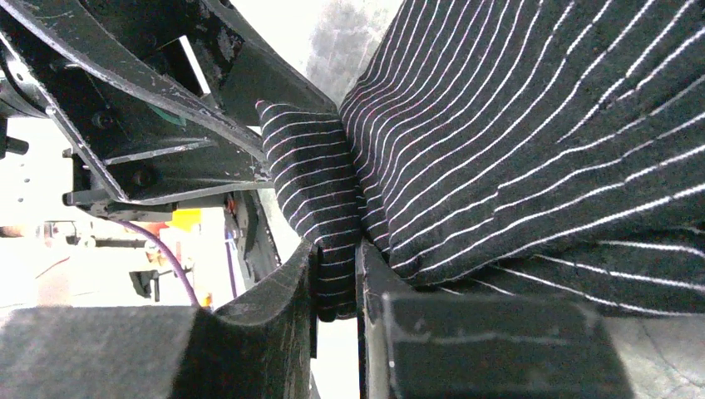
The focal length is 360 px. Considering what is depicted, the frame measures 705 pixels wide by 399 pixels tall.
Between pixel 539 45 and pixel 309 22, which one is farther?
pixel 309 22

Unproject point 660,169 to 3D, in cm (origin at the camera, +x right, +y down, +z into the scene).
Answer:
(5.2, -0.5, 6.2)

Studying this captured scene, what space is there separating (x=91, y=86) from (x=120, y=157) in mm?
29

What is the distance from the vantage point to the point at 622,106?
0.068 meters

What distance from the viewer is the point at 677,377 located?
70 millimetres

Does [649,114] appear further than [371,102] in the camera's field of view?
No

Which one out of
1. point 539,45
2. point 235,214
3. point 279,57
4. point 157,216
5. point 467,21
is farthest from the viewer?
point 235,214

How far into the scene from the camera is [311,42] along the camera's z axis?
0.716 feet

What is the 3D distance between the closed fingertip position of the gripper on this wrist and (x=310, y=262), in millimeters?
37

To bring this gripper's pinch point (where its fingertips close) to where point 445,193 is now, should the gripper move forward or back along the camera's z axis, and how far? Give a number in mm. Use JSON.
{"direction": "back", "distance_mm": 48}

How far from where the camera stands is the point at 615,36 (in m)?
0.068

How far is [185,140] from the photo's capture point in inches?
5.84

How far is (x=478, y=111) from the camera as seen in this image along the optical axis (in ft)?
0.326

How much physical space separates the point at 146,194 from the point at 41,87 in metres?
0.056

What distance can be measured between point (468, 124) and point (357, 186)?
0.050 metres

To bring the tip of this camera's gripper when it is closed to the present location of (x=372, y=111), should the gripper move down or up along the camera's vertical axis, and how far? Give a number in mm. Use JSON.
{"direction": "up", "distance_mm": 51}

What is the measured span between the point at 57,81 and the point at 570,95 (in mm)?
167

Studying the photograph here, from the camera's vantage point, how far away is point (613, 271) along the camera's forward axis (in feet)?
0.222

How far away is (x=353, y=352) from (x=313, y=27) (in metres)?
0.188

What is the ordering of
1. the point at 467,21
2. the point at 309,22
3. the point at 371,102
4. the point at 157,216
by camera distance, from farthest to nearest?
the point at 157,216, the point at 309,22, the point at 371,102, the point at 467,21

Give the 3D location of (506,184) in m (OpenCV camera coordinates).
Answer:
(0.036, -0.003, 0.088)

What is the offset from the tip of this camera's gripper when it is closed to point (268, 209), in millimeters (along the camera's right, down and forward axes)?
(-78, -8, 182)

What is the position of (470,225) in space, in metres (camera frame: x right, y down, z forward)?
(0.029, 0.007, 0.094)

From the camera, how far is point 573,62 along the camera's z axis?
0.075 meters

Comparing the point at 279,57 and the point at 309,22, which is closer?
the point at 279,57

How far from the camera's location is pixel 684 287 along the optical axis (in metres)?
0.061

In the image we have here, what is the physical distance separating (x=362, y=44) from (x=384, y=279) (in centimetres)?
11.6
